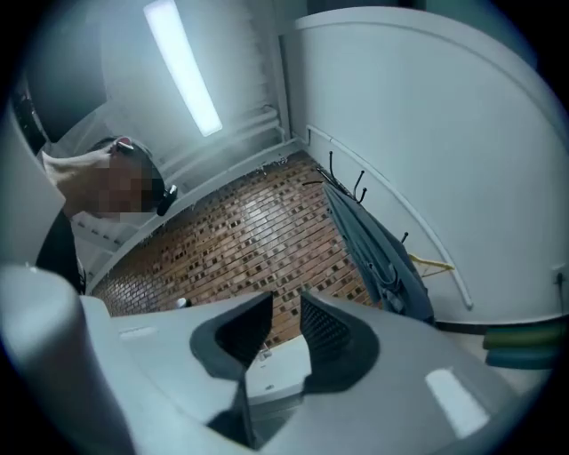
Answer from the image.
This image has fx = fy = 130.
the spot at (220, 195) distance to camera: 142.7 centimetres.
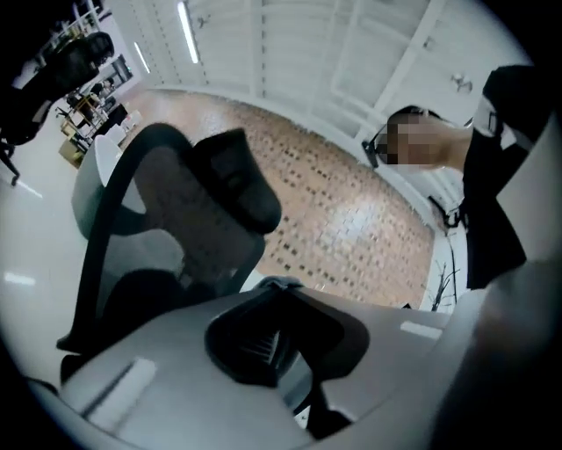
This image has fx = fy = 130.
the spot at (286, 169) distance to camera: 126.7 centimetres.
